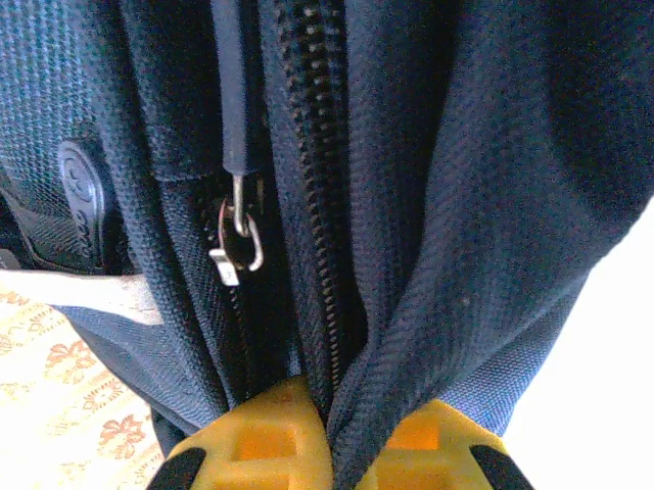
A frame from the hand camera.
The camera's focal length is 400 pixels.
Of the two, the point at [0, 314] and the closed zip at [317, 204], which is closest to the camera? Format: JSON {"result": "closed zip at [317, 204]"}
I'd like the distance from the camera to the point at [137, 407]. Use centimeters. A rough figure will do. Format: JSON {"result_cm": 63}
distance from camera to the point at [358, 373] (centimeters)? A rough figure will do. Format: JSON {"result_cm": 7}
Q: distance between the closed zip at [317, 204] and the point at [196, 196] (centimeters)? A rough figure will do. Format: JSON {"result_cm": 2}
